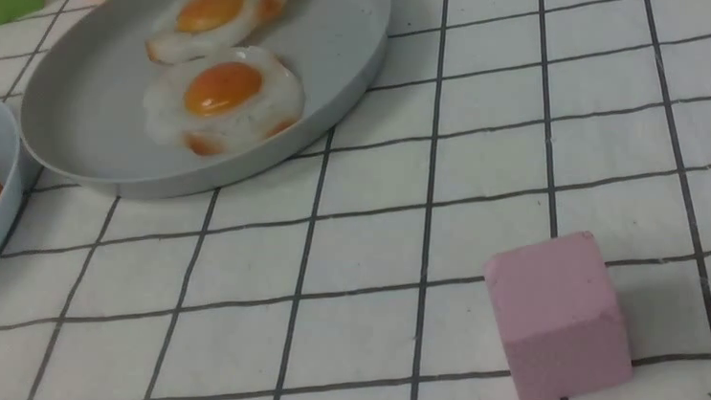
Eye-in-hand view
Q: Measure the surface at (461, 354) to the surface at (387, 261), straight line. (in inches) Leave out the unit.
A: 2.1
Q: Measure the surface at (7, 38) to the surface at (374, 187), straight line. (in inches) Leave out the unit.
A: 11.6
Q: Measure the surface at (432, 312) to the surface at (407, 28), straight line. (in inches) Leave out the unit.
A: 7.0
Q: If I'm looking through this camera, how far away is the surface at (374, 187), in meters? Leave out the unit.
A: 0.355
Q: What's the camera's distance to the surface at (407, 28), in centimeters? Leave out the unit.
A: 42.8
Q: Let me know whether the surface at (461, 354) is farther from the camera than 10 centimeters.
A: yes
